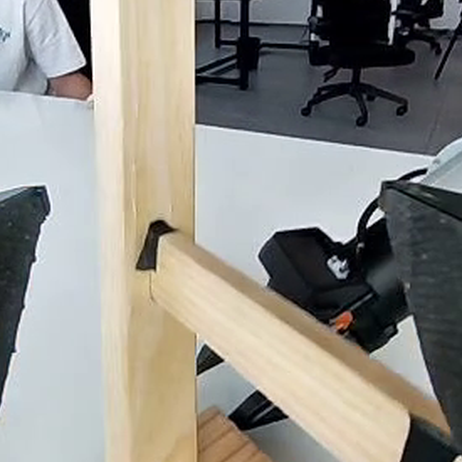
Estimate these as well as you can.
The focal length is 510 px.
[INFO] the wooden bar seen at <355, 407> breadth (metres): 0.028
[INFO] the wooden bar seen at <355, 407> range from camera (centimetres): 13.9
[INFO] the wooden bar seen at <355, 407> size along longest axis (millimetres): 93
